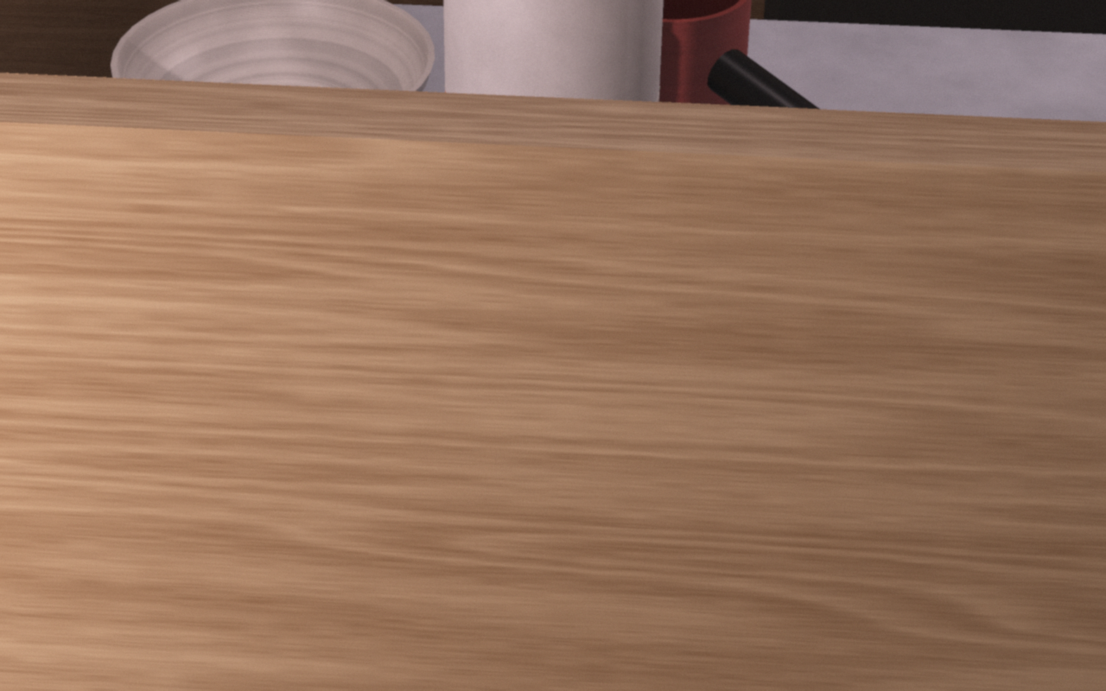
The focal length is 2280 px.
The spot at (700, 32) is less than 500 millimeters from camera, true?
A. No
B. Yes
A. No
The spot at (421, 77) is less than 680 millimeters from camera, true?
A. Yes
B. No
B. No
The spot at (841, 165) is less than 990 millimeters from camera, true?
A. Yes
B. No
A. Yes
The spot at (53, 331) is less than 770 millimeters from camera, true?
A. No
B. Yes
B. Yes
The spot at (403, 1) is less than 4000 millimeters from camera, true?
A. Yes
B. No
A. Yes
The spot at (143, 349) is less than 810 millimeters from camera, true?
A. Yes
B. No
A. Yes
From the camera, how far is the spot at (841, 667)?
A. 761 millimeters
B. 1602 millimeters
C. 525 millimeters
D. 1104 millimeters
C. 525 millimeters
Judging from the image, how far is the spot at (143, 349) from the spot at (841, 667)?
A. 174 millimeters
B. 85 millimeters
A. 174 millimeters
